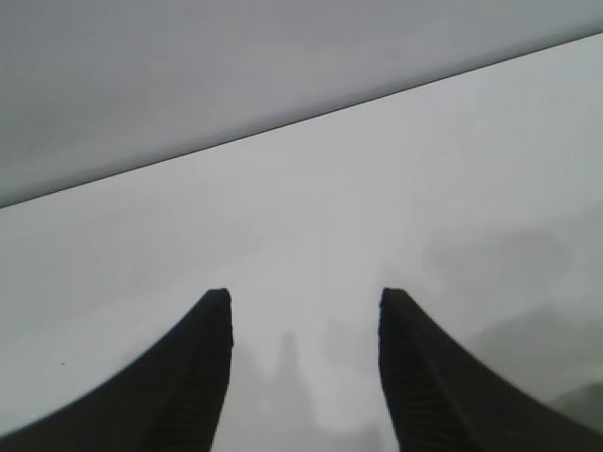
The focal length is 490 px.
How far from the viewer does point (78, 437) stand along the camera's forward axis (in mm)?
62

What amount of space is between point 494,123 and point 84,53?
0.965 ft

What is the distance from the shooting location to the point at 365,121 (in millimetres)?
379

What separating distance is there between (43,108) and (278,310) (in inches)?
7.45

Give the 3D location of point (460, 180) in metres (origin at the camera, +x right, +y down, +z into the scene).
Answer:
(0.114, -0.024, 0.359)

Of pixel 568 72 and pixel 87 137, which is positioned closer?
pixel 87 137

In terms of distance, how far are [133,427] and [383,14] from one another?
1.062 ft

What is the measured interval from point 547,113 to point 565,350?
18.9 centimetres

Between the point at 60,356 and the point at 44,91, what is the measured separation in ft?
0.51

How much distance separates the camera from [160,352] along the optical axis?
89 mm

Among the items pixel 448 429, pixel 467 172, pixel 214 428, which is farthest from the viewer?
pixel 467 172

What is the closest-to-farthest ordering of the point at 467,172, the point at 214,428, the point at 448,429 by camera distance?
the point at 448,429 < the point at 214,428 < the point at 467,172

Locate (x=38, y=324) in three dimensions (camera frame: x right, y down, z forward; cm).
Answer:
(-16.2, 6.7, 29.6)

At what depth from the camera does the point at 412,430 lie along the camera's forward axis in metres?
0.10

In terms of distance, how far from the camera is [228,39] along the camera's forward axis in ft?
0.99

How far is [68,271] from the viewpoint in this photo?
0.31 m

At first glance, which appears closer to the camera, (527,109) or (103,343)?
(103,343)

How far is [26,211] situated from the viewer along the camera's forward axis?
32.6 centimetres

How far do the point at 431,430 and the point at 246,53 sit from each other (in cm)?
28.2

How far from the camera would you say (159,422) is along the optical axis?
6.7 centimetres

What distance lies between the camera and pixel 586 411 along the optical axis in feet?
0.96

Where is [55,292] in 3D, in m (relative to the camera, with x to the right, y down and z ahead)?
(-0.156, 0.049, 0.304)
